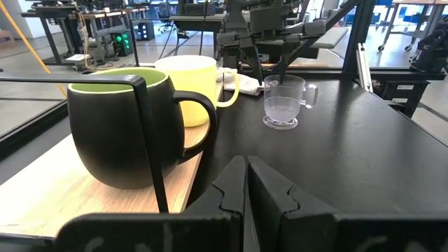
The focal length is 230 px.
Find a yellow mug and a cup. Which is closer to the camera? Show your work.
Yellow mug: pixel (192, 70), depth ~ 31.6 cm
Cup: pixel (283, 94), depth ~ 41.1 cm
Compare the depths: 31.6 < 41.1
Closer to the camera: yellow mug
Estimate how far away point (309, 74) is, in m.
0.730
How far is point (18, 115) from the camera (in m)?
2.456
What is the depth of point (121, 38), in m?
4.568
